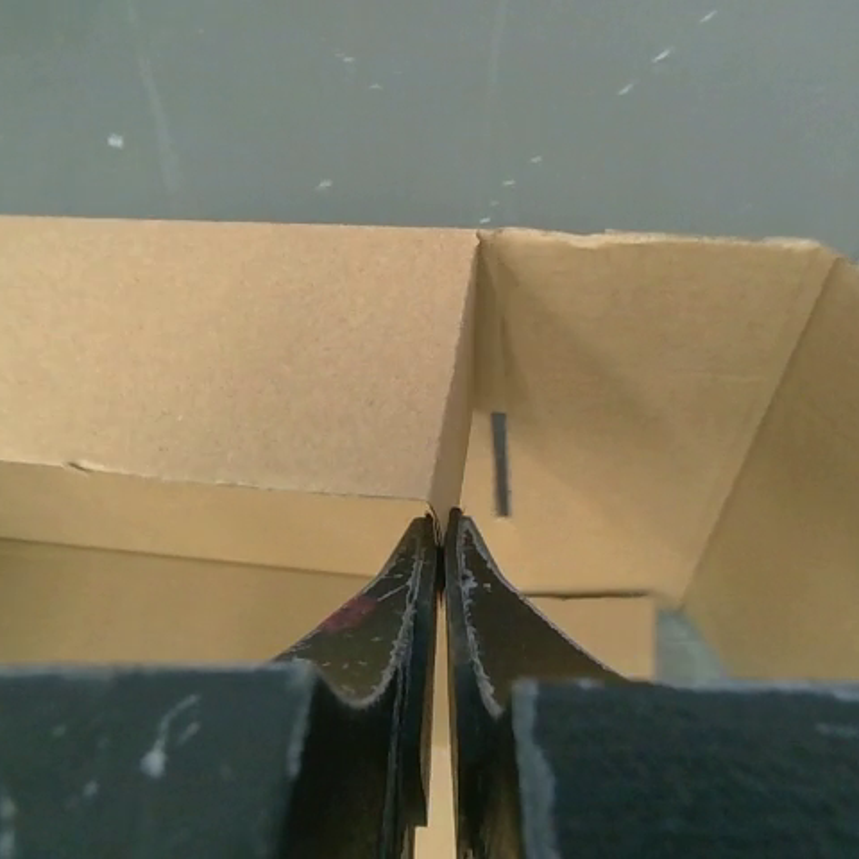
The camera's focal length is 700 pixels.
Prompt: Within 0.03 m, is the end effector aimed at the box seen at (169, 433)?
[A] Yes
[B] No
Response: B

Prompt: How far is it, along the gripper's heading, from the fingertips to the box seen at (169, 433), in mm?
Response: 10 mm

